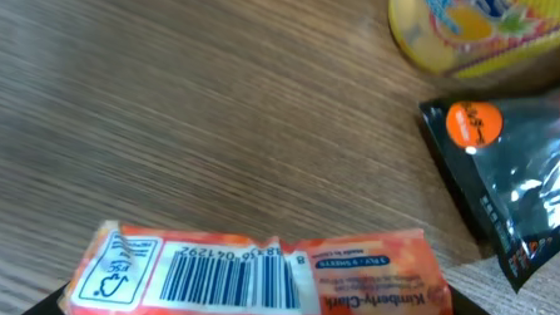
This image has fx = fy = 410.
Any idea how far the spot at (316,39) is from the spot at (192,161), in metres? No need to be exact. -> 0.07m.
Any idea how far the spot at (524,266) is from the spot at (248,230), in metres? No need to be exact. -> 0.11m.
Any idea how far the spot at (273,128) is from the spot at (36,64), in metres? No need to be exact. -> 0.09m.
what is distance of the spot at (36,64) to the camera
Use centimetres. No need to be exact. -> 14cm.
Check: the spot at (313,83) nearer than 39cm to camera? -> Yes.
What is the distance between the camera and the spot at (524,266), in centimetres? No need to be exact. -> 16cm.
